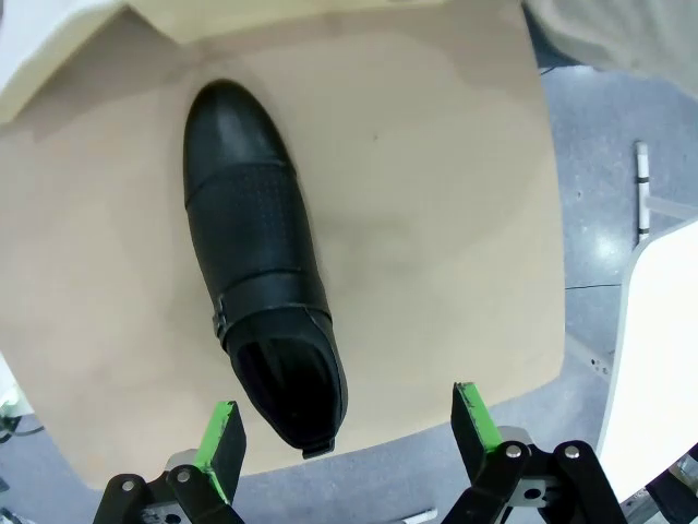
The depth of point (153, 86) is 26.0 centimetres.
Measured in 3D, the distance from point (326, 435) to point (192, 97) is 26.8 centimetres.
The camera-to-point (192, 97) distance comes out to 26.8 centimetres.
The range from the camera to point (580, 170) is 125.2 centimetres.
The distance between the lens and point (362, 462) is 150.7 centimetres.
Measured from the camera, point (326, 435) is 25.9 centimetres away.
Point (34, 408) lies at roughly 33.2 centimetres from the camera.
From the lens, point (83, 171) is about 27.1 centimetres away.
